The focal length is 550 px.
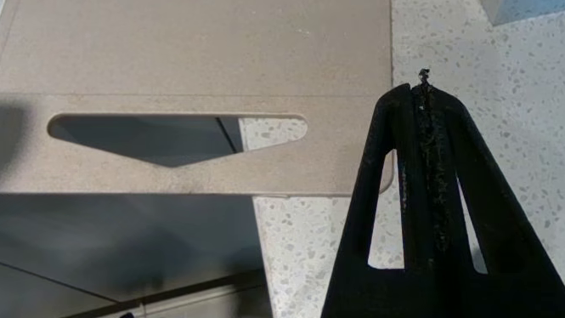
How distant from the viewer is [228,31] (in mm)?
342

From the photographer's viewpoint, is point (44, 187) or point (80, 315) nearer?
point (44, 187)

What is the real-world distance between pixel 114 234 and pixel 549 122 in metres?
0.557

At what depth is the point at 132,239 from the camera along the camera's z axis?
29.37 inches

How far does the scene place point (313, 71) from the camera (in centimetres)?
32.2

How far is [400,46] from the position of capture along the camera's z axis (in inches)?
12.68

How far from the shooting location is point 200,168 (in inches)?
12.38

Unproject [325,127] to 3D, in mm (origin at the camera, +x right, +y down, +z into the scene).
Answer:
(25, -18, 309)

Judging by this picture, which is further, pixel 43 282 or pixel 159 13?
pixel 43 282

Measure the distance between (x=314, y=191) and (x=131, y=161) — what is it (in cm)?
10.5

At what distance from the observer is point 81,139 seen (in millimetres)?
343

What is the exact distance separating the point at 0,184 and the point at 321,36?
199 millimetres

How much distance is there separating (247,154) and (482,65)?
5.76 inches

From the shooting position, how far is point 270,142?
0.317m

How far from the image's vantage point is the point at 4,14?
37.2 centimetres

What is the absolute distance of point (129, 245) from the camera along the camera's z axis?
770mm

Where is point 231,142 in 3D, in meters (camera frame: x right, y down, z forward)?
(-0.029, -0.010, 0.331)

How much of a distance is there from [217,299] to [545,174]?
3.170 ft

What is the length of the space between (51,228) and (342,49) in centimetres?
44.7

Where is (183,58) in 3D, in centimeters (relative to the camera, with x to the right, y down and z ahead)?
(-5.9, -6.2, 34.0)

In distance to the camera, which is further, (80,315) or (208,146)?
(80,315)
